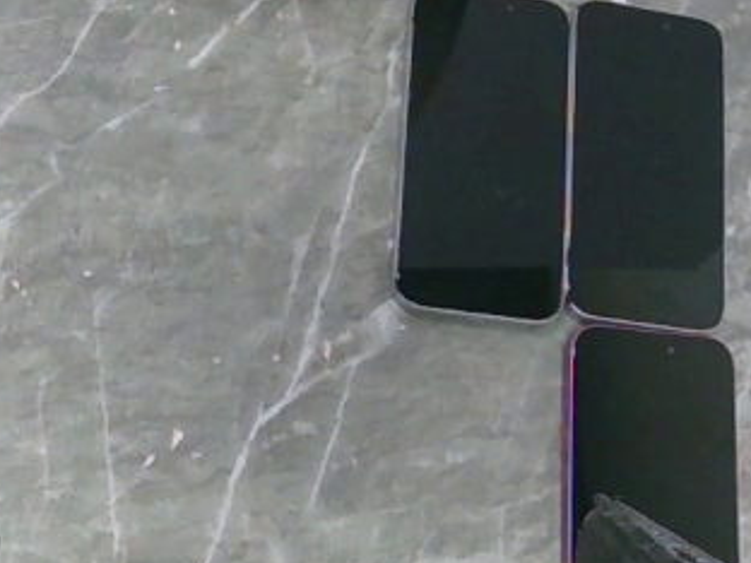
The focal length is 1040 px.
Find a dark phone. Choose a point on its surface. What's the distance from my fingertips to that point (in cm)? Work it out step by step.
Where the fingertips would meet: at (282, 511), depth ≈ 14.9 cm
Dark phone: at (487, 75), depth ≈ 43.7 cm
Ahead = object depth - fingertip depth = 43.7 - 14.9 = 28.8 cm
Right of the fingertips ≈ 7.4 cm
Down from the fingertips ≈ -14.9 cm
Total distance = sqrt(ahead^2 + right^2 + down^2) = sqrt(28.8^2 + 7.4^2 + (-14.9)^2) = 33.3 cm
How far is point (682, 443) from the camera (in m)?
0.413
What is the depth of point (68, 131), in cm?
40.8
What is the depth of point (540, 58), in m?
0.443
